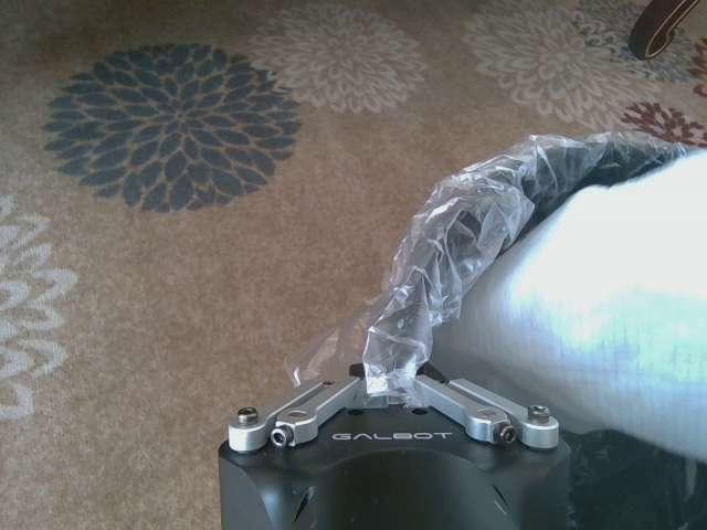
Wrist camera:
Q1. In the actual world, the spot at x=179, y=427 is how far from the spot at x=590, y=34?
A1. Roughly 1.170 m.

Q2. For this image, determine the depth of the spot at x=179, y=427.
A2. Roughly 0.464 m.

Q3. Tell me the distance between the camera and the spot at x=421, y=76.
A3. Roughly 0.830 m.

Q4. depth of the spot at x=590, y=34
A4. Roughly 1.012 m.

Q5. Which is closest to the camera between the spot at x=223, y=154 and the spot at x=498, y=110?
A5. The spot at x=223, y=154.

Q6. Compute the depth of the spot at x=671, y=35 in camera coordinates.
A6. Roughly 0.964 m.

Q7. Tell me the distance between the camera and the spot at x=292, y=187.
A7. Roughly 0.650 m.

